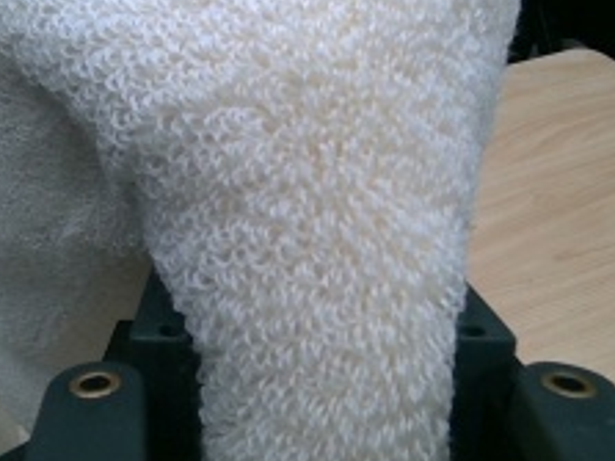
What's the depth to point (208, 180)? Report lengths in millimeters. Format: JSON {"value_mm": 67}
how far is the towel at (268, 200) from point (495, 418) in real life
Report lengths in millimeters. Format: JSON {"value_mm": 40}
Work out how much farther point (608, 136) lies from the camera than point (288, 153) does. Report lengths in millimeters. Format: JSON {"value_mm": 533}
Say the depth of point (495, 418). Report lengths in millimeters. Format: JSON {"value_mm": 77}
